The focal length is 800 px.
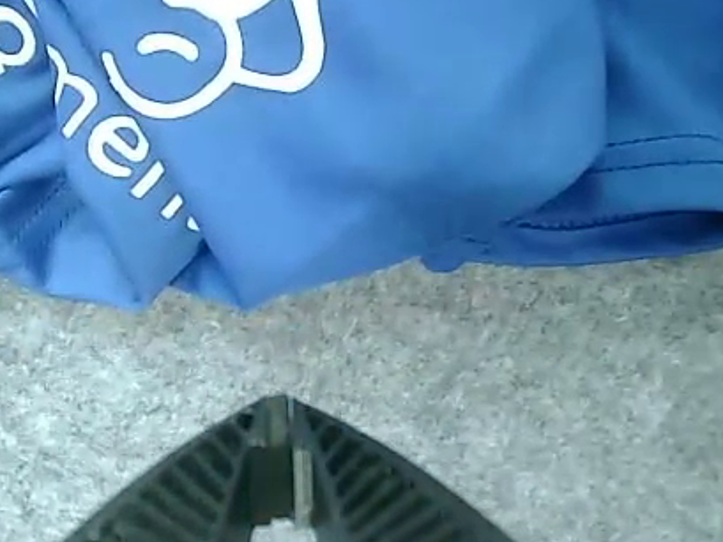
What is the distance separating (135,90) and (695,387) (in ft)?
0.517

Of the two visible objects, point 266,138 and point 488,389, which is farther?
point 488,389

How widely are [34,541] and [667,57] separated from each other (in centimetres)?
21.7

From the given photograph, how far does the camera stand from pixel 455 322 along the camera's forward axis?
21.2 centimetres

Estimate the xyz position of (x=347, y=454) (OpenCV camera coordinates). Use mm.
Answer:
(-2, 27, 115)

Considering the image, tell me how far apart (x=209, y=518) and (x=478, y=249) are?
0.106m

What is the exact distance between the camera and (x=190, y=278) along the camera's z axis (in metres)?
0.202

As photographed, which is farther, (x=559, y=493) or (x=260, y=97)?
(x=559, y=493)

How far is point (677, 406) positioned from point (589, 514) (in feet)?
0.125

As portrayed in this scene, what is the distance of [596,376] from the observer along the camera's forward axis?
0.212 m

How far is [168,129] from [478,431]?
116 mm

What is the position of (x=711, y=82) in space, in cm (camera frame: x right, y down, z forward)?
(8.0, -4.3, 18.7)

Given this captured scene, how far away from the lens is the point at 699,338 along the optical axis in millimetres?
209

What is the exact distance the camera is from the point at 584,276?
8.15 inches

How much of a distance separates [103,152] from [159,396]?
79mm

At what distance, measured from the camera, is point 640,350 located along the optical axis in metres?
0.210

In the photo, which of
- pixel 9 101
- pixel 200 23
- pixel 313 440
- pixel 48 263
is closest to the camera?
pixel 313 440

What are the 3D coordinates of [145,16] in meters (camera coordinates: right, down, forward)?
(-0.042, -0.050, 0.156)

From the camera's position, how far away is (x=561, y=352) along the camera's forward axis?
8.33 inches

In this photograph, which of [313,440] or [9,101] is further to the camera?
[9,101]

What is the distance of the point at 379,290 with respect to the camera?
0.692 feet

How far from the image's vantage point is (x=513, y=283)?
20.9 cm

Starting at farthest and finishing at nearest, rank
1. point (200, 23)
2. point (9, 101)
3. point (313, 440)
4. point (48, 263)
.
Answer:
point (48, 263), point (9, 101), point (200, 23), point (313, 440)
